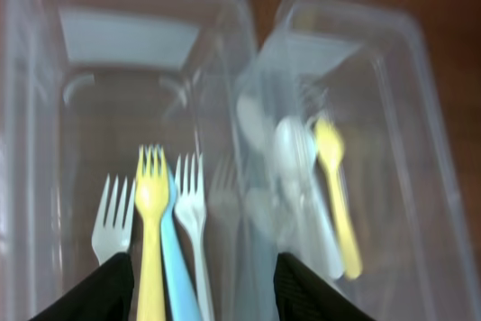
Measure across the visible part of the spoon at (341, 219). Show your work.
Physical span ~ 16.0 cm
Edges: (326, 121), (350, 278)
Apparent span = sqrt((350 - 326)**2 + (278 - 121)**2) = 159 px
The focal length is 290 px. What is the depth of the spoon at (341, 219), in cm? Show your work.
Depth = focal length * physical span / apparent span = 290 * 16.0 / 159 = 29.2 cm
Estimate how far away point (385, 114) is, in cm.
35.1
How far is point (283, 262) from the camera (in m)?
0.087
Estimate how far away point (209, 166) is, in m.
0.261
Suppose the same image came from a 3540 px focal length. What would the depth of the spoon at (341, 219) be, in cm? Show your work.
Depth = focal length * physical span / apparent span = 3540 * 16.0 / 159 = 356.2 cm
